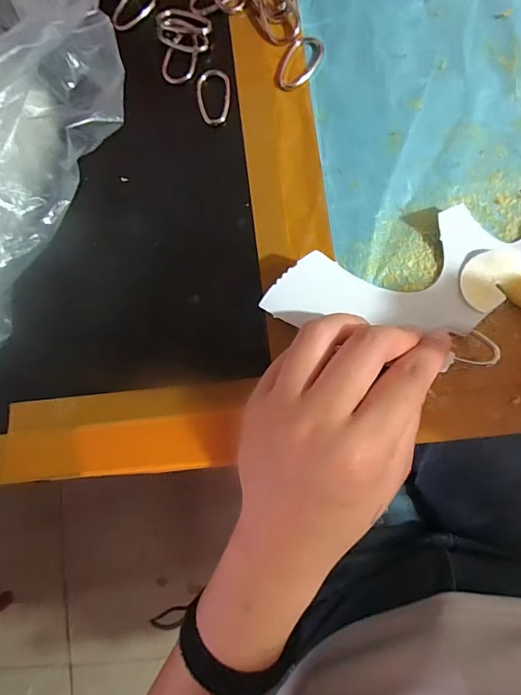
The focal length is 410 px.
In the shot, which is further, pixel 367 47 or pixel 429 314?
pixel 367 47

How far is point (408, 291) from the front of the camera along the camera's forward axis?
221 millimetres

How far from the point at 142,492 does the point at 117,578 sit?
7.53 inches

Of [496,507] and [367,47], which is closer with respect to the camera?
[367,47]

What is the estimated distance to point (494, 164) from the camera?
0.732 ft

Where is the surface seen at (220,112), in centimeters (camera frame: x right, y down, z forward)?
(-2.3, -13.9, 24.8)

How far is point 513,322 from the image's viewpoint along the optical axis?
213mm

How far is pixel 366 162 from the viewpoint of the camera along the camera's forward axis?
0.751 ft

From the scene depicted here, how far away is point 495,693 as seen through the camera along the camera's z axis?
0.786 feet

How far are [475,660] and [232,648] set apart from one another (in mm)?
159

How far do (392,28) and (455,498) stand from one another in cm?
33.6

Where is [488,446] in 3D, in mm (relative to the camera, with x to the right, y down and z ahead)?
(177, 77, 314)

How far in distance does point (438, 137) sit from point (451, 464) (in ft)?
0.799

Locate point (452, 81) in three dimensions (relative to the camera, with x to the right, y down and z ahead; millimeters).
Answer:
(106, -147, 230)

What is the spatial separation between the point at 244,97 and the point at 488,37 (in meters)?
0.140

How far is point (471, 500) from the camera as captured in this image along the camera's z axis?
331 mm

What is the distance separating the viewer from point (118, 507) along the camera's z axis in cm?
94.3

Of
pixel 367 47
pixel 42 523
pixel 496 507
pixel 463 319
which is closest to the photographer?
pixel 463 319

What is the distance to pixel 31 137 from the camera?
0.723 feet

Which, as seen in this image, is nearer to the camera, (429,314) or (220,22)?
(429,314)

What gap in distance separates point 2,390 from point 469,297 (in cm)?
26.5

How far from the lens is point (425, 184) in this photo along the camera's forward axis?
8.86 inches

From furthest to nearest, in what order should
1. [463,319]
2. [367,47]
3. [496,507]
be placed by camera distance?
[496,507] > [367,47] > [463,319]
